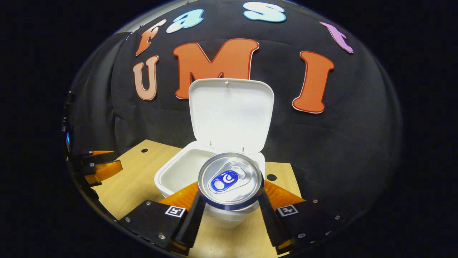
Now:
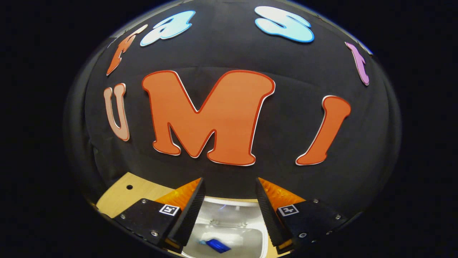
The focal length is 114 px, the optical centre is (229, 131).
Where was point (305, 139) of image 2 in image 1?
[293, 82]
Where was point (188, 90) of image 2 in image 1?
[205, 51]
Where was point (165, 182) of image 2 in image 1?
[180, 135]
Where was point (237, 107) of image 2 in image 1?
[236, 57]
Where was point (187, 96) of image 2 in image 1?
[204, 54]
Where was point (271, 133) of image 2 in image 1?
[263, 75]
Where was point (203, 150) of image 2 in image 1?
hidden
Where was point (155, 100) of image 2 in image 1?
[182, 60]
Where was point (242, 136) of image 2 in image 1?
[242, 77]
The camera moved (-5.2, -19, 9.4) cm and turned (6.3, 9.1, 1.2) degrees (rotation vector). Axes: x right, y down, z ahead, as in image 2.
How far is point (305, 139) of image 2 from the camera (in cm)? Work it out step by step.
In image 1: (293, 82)
Lens distortion: too large to triangulate
Depth: about 28.4 cm
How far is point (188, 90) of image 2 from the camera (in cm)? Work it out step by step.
In image 1: (205, 51)
Lens distortion: too large to triangulate
Depth: about 25.1 cm
